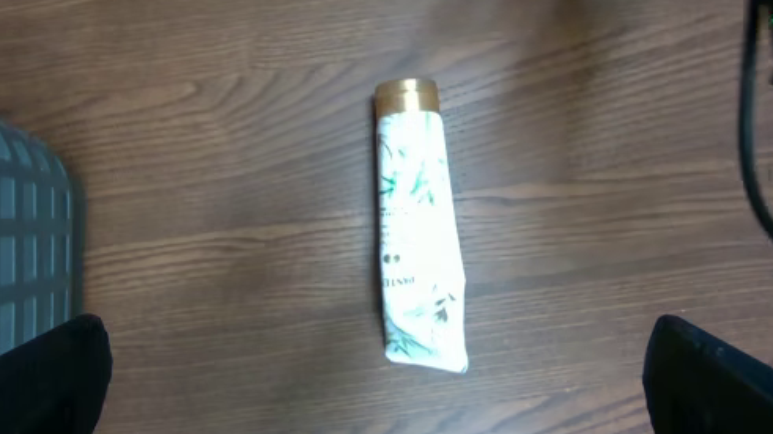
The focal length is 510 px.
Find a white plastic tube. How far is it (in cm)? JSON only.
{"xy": [419, 241], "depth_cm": 35.6}
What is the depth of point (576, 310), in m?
0.394
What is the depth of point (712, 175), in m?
0.411
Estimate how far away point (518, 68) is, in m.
0.419
